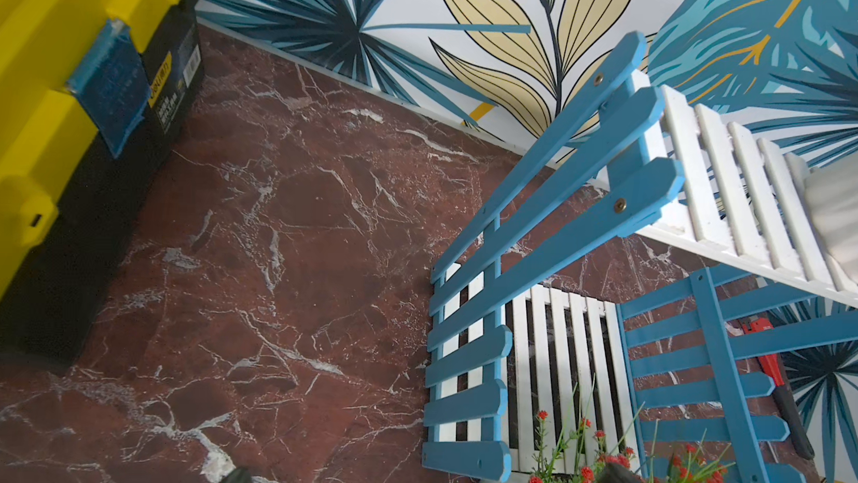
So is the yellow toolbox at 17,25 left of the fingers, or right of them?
Pretty sure it's left.
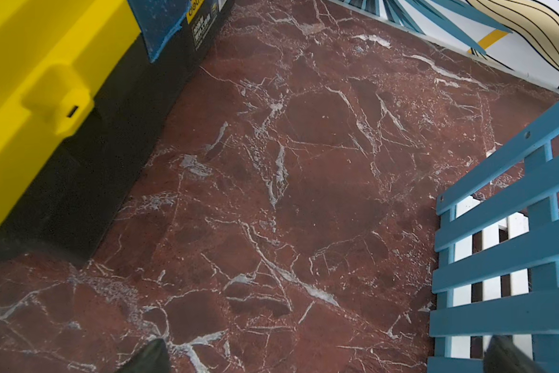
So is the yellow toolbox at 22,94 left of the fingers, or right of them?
Pretty sure it's left.
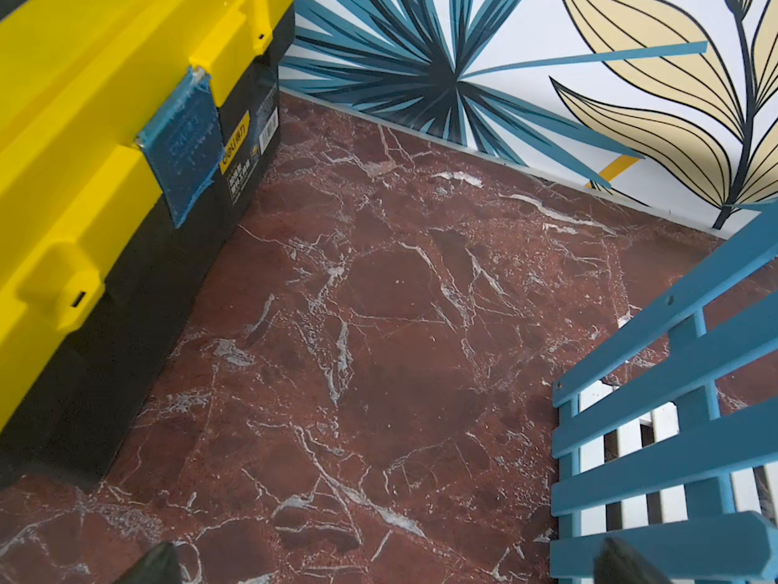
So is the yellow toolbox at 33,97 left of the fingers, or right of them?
Pretty sure it's left.
